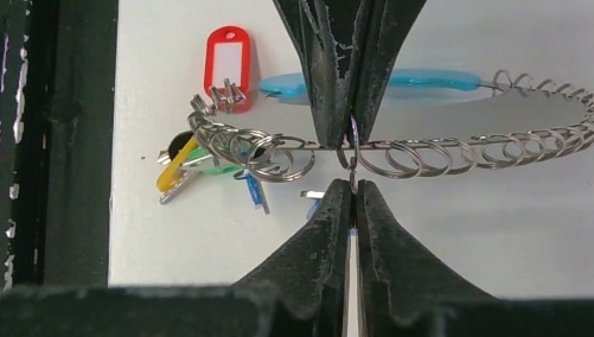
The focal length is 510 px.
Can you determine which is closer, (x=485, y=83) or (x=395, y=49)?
(x=395, y=49)

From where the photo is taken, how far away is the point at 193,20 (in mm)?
275

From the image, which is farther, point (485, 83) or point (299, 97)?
point (485, 83)

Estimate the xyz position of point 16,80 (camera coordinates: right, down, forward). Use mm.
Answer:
(-136, -44, 263)

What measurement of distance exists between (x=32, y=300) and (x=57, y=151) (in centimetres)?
25.6

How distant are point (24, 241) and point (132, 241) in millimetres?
49

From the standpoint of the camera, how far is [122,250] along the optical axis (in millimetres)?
255

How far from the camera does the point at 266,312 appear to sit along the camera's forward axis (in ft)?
0.111

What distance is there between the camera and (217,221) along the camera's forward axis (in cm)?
26.0

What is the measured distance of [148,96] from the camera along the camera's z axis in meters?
0.267

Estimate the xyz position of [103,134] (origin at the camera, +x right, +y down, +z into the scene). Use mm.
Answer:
(-96, -18, 269)

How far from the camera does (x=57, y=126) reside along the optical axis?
271 millimetres

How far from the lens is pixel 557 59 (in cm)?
28.6

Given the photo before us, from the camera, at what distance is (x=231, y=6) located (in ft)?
0.910

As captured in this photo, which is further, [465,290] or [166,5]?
[166,5]

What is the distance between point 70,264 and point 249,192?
0.306 feet

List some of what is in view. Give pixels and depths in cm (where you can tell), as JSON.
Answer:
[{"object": "red tag", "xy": [228, 69], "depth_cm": 27.0}, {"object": "keyring", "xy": [470, 154]}, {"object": "turquoise sleeve", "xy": [422, 83], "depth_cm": 27.7}]

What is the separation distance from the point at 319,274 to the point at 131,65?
0.710 ft
